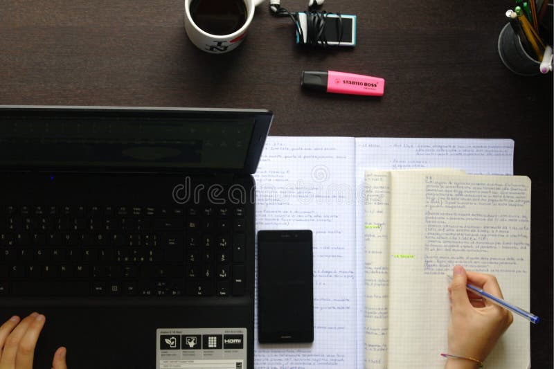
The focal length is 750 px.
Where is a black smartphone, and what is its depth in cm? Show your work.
Pixel: (285, 286)
Edges: (284, 230), (285, 341)
Apparent size = sqrt((285 - 284)**2 + (341 - 230)**2) = 111 px
Physical size ~ 13.9 cm
Distance = focal length * physical size / apparent size = 750 * 13.9 / 111 = 93.9 cm
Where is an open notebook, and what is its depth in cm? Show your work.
Pixel: (339, 223)
Edges: (264, 367), (391, 138)
Apparent size = sqrt((391 - 264)**2 + (367 - 138)**2) = 262 px
Physical size ~ 33.5 cm
Distance = focal length * physical size / apparent size = 750 * 33.5 / 262 = 95.9 cm
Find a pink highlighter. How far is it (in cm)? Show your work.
Pixel: (343, 83)
Edges: (300, 79), (384, 87)
Apparent size = sqrt((384 - 300)**2 + (87 - 79)**2) = 84 px
Physical size ~ 10.7 cm
Distance = focal length * physical size / apparent size = 750 * 10.7 / 84 = 95.5 cm
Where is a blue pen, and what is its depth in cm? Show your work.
Pixel: (501, 302)
Edges: (446, 275), (538, 321)
Apparent size = sqrt((538 - 446)**2 + (321 - 275)**2) = 103 px
Physical size ~ 12.5 cm
Distance = focal length * physical size / apparent size = 750 * 12.5 / 103 = 91.0 cm
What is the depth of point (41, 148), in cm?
84.2
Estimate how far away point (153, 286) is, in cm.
90.0
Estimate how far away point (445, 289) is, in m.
0.949
